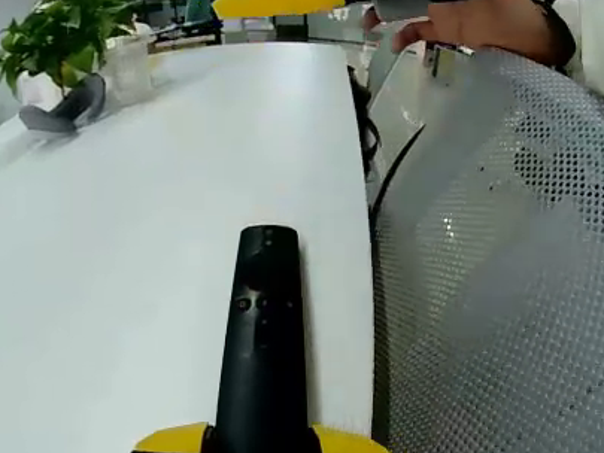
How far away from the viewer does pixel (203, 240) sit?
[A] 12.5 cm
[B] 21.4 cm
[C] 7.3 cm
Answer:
B
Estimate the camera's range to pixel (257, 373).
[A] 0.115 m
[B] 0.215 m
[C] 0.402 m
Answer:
A
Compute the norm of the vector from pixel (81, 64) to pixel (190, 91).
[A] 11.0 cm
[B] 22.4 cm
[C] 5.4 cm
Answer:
B
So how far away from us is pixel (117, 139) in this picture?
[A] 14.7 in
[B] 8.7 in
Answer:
A
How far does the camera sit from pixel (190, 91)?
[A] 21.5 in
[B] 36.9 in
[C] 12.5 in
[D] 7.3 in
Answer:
A
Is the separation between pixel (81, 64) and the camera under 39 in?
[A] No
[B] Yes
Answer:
B
